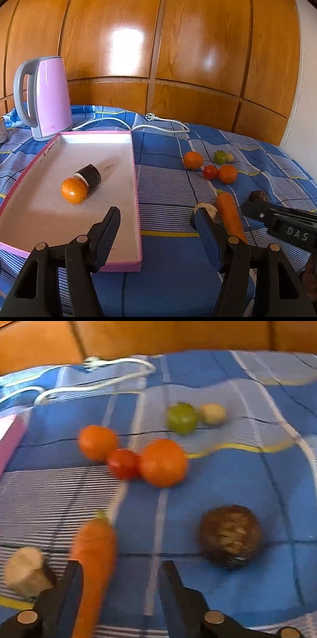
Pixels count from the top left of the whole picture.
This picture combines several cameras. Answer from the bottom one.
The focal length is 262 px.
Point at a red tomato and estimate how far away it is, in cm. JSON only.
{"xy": [123, 464], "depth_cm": 22.0}
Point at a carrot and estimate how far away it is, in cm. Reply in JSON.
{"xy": [95, 575], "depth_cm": 14.4}
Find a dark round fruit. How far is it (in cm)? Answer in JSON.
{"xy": [230, 537], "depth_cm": 13.9}
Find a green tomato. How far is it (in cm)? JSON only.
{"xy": [183, 418], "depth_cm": 24.8}
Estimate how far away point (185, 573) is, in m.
0.15
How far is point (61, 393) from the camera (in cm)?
38.5
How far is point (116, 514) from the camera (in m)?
0.20
